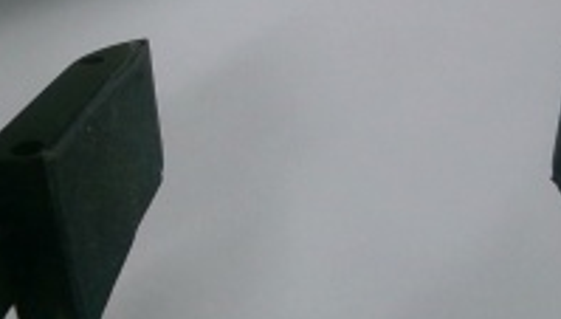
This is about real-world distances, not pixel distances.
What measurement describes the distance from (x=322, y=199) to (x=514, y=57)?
10.8 cm

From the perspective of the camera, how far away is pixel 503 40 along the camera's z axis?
0.237m

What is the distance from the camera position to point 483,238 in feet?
0.650

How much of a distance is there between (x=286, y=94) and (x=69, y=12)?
7.0cm

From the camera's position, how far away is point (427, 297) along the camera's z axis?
184 mm

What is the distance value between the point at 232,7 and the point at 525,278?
5.13 inches

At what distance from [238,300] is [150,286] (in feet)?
0.075

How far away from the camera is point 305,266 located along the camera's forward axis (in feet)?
0.577

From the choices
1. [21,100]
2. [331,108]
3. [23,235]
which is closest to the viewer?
[23,235]

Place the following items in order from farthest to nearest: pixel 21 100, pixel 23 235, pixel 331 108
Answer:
pixel 331 108 → pixel 21 100 → pixel 23 235

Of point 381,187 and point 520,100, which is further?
point 520,100

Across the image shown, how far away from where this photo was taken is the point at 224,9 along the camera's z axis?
0.200 m

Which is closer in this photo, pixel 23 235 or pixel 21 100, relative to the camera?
pixel 23 235

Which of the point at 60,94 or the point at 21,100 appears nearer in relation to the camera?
the point at 60,94

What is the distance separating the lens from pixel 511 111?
22.4 cm

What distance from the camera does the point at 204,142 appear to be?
18.0 centimetres

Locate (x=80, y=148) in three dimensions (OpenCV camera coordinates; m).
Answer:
(-0.025, -0.002, 0.079)

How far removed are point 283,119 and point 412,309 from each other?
0.224 feet

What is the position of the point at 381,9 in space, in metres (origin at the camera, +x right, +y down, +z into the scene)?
(0.038, -0.056, 0.222)

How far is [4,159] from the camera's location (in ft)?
0.240

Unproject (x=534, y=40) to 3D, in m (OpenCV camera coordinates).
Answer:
(0.105, -0.049, 0.243)

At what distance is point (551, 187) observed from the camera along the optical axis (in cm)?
21.6

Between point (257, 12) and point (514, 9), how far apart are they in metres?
0.115
